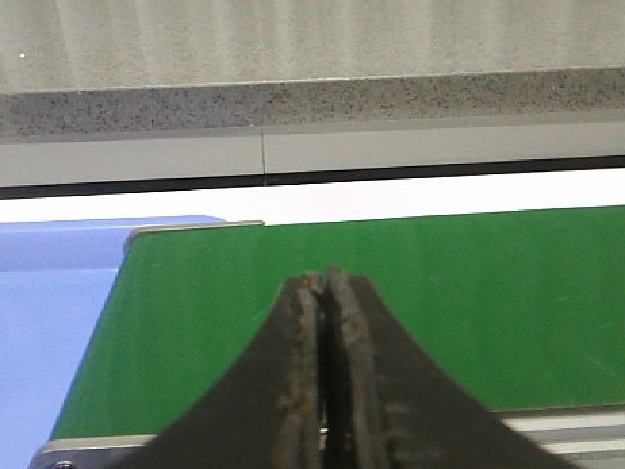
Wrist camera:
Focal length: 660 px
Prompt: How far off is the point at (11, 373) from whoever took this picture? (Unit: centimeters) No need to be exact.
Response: ~38 centimeters

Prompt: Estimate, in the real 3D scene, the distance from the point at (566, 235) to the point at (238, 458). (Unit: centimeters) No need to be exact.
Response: ~33 centimeters

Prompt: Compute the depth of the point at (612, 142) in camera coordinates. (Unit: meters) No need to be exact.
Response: ~0.58 meters

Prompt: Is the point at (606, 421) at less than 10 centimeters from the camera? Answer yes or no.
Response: no

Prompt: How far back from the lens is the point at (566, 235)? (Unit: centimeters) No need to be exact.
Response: ~36 centimeters

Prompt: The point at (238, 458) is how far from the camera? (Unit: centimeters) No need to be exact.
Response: ~7 centimeters

